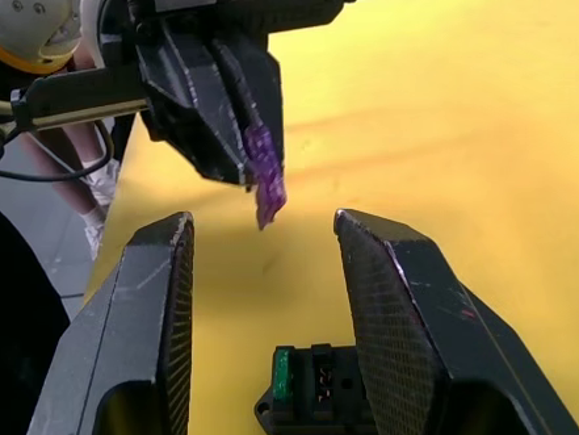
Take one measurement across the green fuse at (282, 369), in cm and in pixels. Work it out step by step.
True size ≈ 2.1 cm
Opposite edges: (282, 348), (282, 401)
Size in pixels = 401 − 348 = 53 px
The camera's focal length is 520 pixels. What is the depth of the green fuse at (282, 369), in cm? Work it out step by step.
Depth = focal length × true size / size in pixels = 520 × 2.1 / 53 = 20.6 cm
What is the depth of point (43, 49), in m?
0.275
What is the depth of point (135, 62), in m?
0.168
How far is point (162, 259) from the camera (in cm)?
7.5
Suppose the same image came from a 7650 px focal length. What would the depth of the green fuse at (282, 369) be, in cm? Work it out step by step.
Depth = focal length × true size / size in pixels = 7650 × 2.1 / 53 = 303.1 cm
